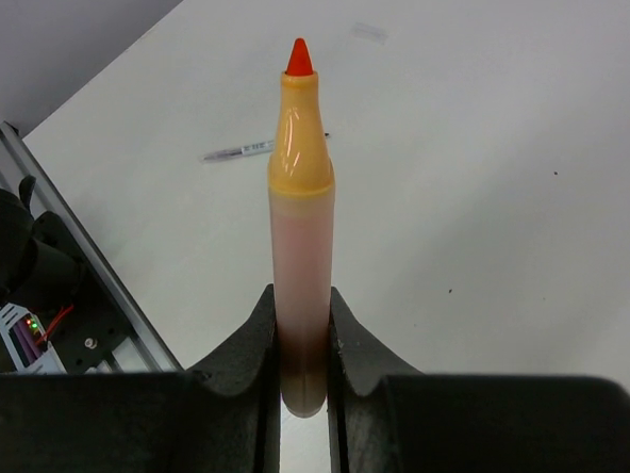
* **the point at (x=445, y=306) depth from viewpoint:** 330 mm
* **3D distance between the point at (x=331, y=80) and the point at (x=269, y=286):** 356 mm
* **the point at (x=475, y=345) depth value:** 313 mm
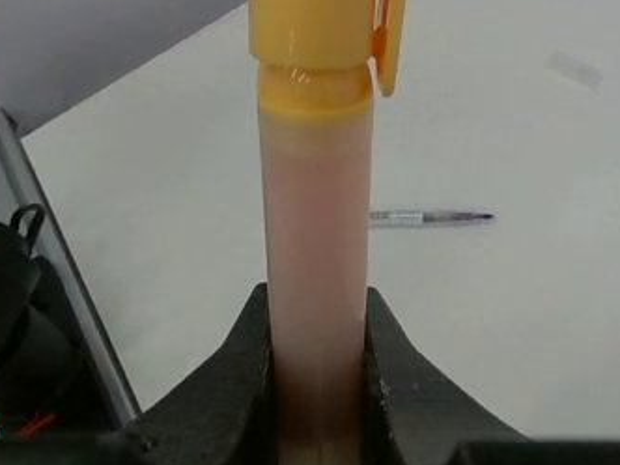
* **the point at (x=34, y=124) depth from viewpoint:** 728 mm
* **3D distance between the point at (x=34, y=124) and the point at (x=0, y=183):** 116 mm
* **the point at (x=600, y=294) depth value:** 423 mm
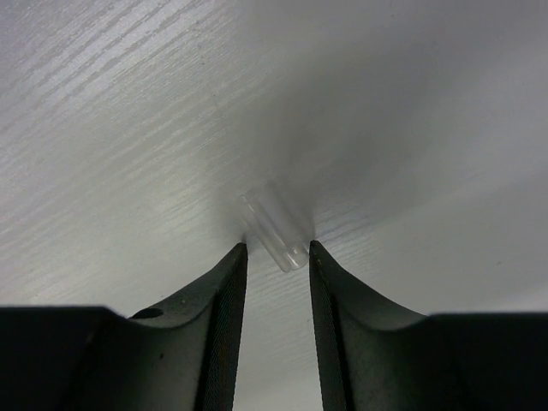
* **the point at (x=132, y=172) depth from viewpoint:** 129 mm
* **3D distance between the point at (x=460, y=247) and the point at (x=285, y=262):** 82 mm
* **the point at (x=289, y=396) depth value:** 213 mm
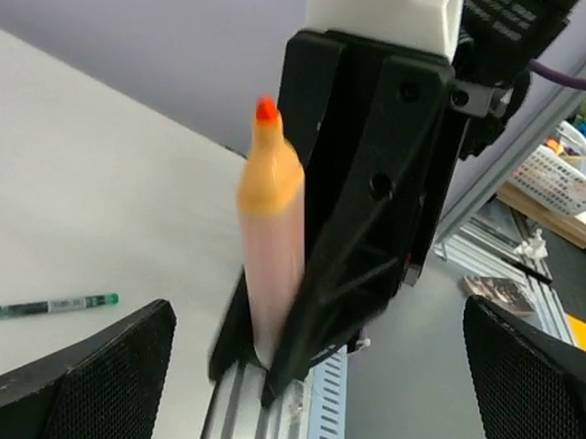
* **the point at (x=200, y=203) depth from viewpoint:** 620 mm
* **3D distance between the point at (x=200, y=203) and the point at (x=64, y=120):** 181 mm
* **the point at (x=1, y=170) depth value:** 505 mm
